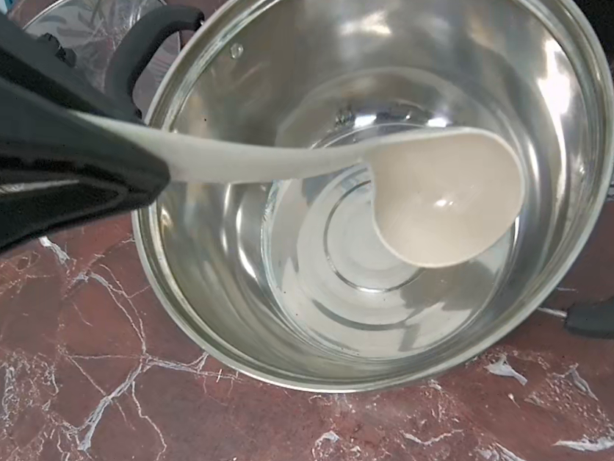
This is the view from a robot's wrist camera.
### How much distance separates the camera from pixel (x=230, y=429)?
A. 34.6 cm B. 18.9 cm
A

### What distance is there between pixel (x=93, y=175) and pixel (x=449, y=323)?
A. 25.9 cm B. 49.0 cm C. 13.7 cm D. 92.8 cm
A

### Need depth of pixel (x=324, y=225) from the camera.
A. 80.0 cm B. 38.8 cm C. 164.6 cm
B

### Between pixel (x=93, y=175) and pixel (x=264, y=419), which is at greater depth?
A. pixel (x=264, y=419) B. pixel (x=93, y=175)
A

### From the camera, how far is pixel (x=568, y=420)?
A. 28.5 cm B. 17.7 cm C. 74.0 cm D. 45.9 cm
A

### From the camera's point of view, is pixel (x=449, y=323) more than 20 cm away?
A. No B. Yes
B

### Estimate depth: pixel (x=242, y=90).
A. 53.7 cm B. 35.7 cm
B

